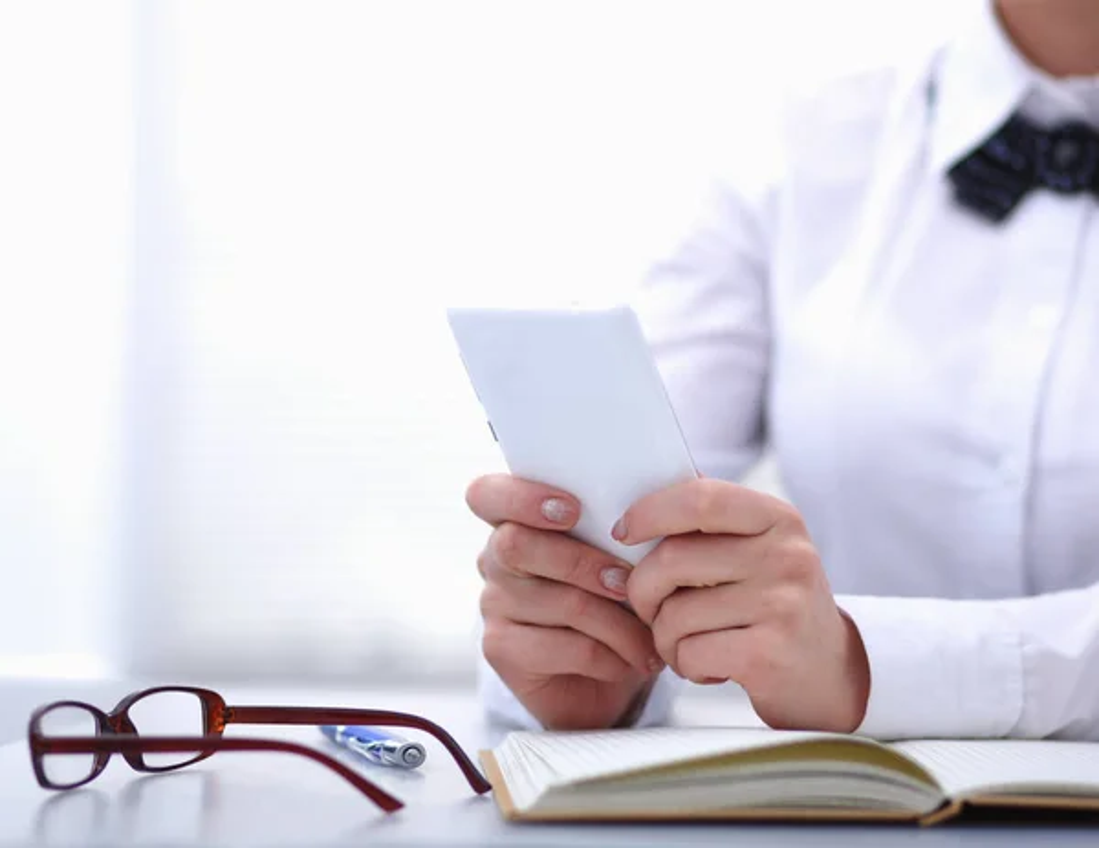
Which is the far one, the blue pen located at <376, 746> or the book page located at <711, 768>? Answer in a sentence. Measured from the camera, the farther of the blue pen located at <376, 746> and the book page located at <711, 768> is the blue pen.
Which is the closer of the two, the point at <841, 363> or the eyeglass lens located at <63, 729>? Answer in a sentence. In the depth comparison of the point at <841, 363> and the eyeglass lens located at <63, 729>, the closer one is the eyeglass lens located at <63, 729>.
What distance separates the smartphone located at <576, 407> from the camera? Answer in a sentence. The smartphone located at <576, 407> has a depth from the camera of 78.4 centimeters.
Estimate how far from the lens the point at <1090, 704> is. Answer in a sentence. The image puts the point at <1090, 704> at a depth of 88.3 centimeters.
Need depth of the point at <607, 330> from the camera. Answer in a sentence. From the lens, the point at <607, 330> is about 75.0 centimeters away.
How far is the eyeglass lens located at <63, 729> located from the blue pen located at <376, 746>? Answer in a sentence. A string stretched from the eyeglass lens located at <63, 729> to the blue pen located at <376, 746> would measure 12.5 centimeters.
